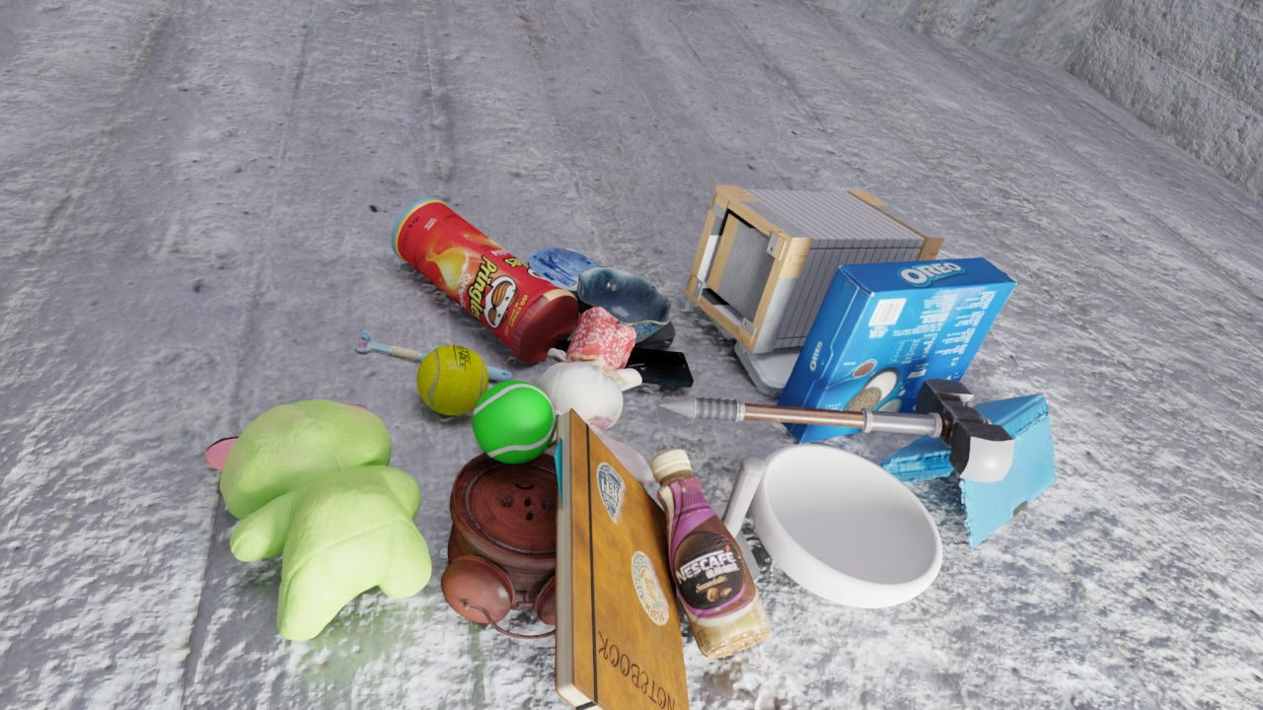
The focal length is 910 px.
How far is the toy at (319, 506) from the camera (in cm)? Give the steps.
Opposite edges: (275, 406), (356, 597)
True size across the line of sight ≈ 15.5 cm
Apparent size = √((356 − 275)² + (597 − 406)²) = 207 px
Depth = focal length × true size ÷ apparent size = 910 × 15.5 ÷ 207 = 68.1 cm
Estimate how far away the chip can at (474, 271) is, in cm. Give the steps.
Opposite edges: (408, 207), (562, 339)
True size across the line of sight ≈ 21.8 cm
Apparent size = √((562 − 408)² + (339 − 207)²) = 203 px
Depth = focal length × true size ÷ apparent size = 910 × 21.8 ÷ 203 = 97.7 cm
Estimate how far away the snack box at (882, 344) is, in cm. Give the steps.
Opposite edges: (779, 402), (1015, 283)
True size across the line of sight ≈ 29.0 cm
Apparent size = √((1015 − 779)² + (402 − 283)²) = 264 px
Depth = focal length × true size ÷ apparent size = 910 × 29.0 ÷ 264 = 100.0 cm
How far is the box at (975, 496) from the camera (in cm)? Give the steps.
Opposite edges: (882, 466), (1044, 398)
True size across the line of sight ≈ 19.4 cm
Apparent size = √((1044 − 882)² + (466 − 398)²) = 176 px
Depth = focal length × true size ÷ apparent size = 910 × 19.4 ÷ 176 = 100.3 cm
